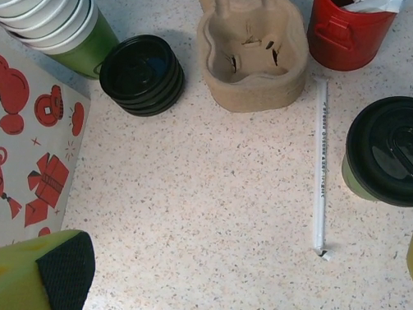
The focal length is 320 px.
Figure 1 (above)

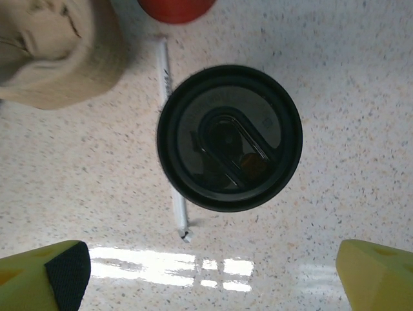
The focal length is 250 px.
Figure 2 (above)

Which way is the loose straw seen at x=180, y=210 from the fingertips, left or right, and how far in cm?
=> 3.0 cm left or so.
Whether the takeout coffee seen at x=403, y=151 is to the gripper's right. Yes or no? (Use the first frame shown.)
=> yes
